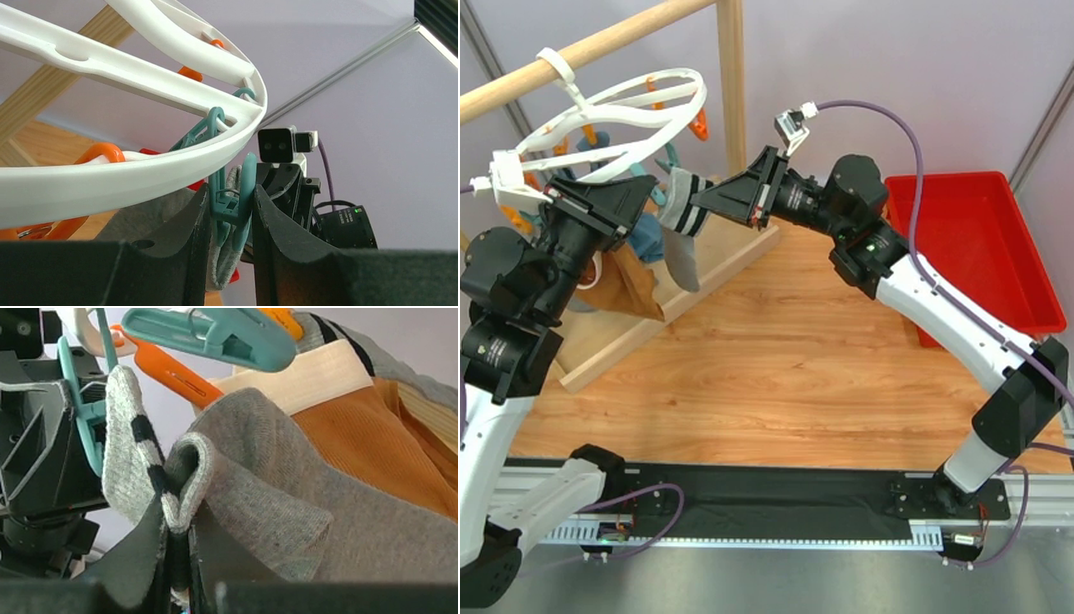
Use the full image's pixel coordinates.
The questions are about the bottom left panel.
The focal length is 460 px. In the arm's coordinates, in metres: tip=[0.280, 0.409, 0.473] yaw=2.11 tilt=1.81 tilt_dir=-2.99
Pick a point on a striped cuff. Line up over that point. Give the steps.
Striped cuff: at (129, 441)
Spot straight below the gripper: (181, 500)
Offset right in the image ≈ 0.012 m, ignoring height (the point only appears left of the landing spot because of the viewpoint)
Offset up in the image ≈ -0.006 m, ignoring height (the point only appears above the landing spot because of the viewpoint)
Image right, in the arm's axes = (cos(yaw), sin(yaw)) = (cos(2.11), sin(2.11)) = (-0.513, 0.858)
Image up, in the arm's axes = (-sin(yaw), cos(yaw)) = (-0.858, -0.513)
Move = offset right × image right + offset up × image up = 0.012 × (-0.513, 0.858) + (-0.006) × (-0.858, -0.513) = (-0.001, 0.013) m
Goal = tip + move = (0.280, 0.409) + (-0.001, 0.013) = (0.279, 0.422) m
Distance to move = √((-0.001)² + 0.013²) = 0.013 m
Lined up before the move (within 0.02 m)? 0.013 < 0.02, so yes
